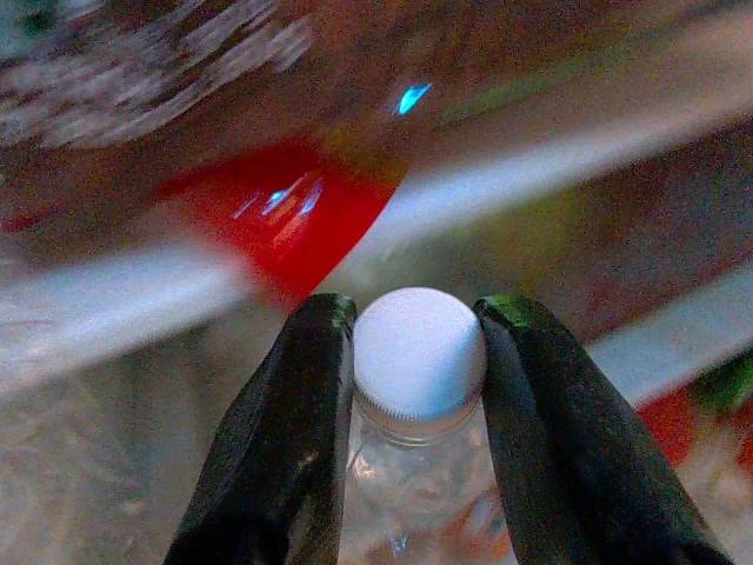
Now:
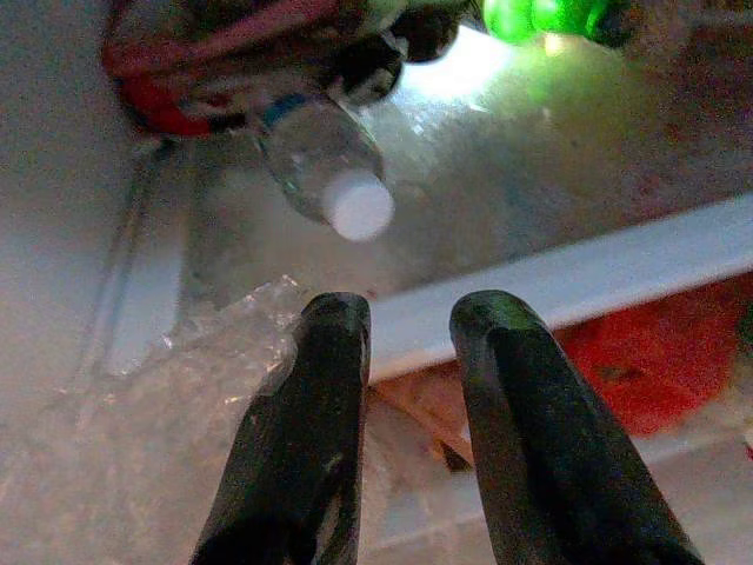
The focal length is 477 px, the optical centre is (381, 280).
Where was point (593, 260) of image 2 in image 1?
hidden
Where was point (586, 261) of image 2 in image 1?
hidden
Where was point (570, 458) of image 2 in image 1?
on the gripper
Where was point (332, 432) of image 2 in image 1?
on the gripper
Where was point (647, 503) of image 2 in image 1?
on the gripper
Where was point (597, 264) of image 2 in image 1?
hidden
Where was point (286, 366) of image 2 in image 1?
on the gripper
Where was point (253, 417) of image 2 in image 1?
on the gripper
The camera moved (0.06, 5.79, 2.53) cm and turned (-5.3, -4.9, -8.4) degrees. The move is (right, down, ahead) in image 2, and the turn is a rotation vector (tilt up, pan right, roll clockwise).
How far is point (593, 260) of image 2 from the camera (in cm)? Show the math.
Match in image 1: hidden, so can't triangulate
Depth by eye ~ 18.7 cm
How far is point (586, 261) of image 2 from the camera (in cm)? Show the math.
Match in image 1: hidden, so can't triangulate
Depth by eye ~ 18.7 cm
